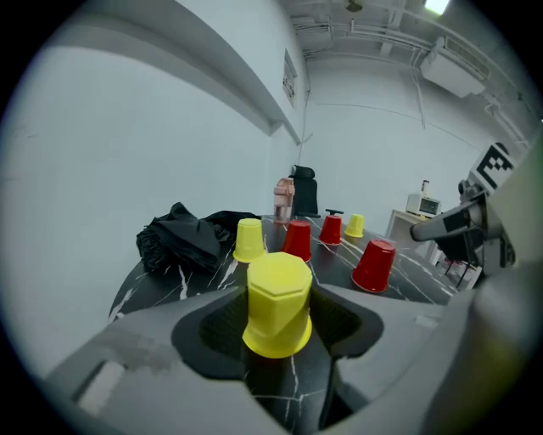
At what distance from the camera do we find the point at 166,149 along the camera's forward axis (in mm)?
344

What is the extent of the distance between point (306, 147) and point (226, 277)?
186.7 centimetres

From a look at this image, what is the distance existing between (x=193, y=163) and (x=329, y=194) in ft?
5.34

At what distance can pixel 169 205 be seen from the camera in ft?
1.33

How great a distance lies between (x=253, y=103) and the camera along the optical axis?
2.345 feet

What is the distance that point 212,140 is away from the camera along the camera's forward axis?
1.731ft

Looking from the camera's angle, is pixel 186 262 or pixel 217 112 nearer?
pixel 186 262

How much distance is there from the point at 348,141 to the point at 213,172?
5.633 ft

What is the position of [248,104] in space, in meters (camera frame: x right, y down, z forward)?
(-0.186, -0.796, 0.678)

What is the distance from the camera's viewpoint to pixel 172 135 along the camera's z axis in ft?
1.14

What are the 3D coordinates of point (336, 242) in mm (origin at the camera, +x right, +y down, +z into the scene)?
(183, 65, 360)

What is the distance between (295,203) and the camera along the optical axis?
1.47 meters

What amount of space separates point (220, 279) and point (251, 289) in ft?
0.43

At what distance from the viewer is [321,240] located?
14.84 inches

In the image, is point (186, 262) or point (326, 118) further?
point (326, 118)

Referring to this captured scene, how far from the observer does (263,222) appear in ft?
1.76

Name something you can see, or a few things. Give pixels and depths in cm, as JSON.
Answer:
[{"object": "yellow cup", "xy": [276, 302], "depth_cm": 8.3}]

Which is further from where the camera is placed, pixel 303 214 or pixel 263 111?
pixel 303 214
